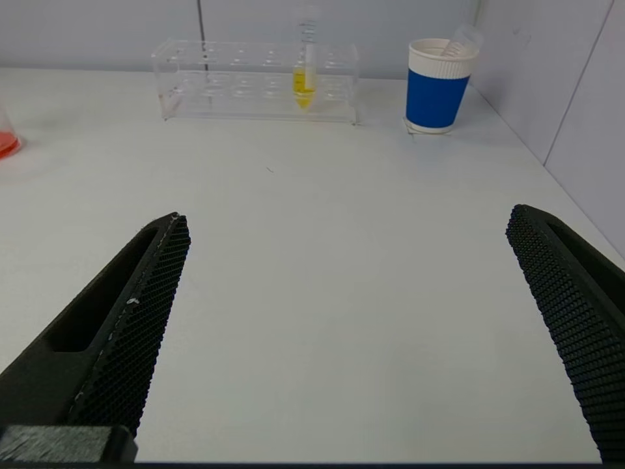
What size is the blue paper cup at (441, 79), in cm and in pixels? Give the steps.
True size ≈ 11.1 cm
Edge pixels: (438, 133), (444, 39)
Size in pixels = sqrt((444 - 438)^2 + (133 - 39)^2) = 94 px
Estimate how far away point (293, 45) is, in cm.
64.6
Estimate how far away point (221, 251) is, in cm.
32.6
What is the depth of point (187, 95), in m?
0.534
